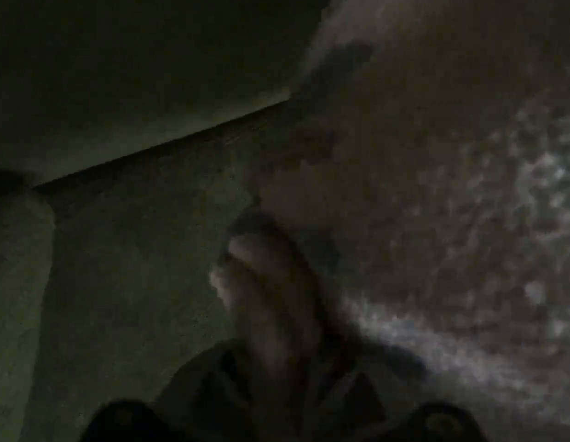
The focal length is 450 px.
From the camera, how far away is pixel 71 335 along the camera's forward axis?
0.398 metres

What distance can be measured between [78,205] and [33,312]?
0.127 metres

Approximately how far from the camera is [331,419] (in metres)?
0.083

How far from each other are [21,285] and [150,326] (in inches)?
6.31

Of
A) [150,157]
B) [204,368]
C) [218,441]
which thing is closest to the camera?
[218,441]

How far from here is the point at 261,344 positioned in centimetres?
10.7

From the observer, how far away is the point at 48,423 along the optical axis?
405 millimetres

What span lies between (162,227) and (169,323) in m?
0.092

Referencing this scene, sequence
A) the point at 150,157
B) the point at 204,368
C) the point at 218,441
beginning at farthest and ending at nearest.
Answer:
the point at 150,157 > the point at 204,368 > the point at 218,441

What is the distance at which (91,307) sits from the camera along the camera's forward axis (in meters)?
0.401

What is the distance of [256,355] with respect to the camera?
0.107 meters

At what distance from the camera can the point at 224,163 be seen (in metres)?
0.436

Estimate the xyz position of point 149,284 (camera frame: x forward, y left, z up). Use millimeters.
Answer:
(415, 126, -59)

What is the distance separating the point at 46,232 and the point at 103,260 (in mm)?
89

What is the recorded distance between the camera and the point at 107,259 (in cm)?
40.3

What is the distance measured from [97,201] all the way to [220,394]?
1.170 feet

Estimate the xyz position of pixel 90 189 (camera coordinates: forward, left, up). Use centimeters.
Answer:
(40.5, 18.0, 2.9)

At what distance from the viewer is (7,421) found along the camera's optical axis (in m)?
0.280

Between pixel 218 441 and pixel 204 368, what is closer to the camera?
pixel 218 441

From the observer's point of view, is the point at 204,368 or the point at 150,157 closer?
the point at 204,368

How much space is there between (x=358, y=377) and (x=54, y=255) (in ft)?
1.221

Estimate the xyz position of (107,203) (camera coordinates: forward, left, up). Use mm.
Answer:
(407, 164, 16)
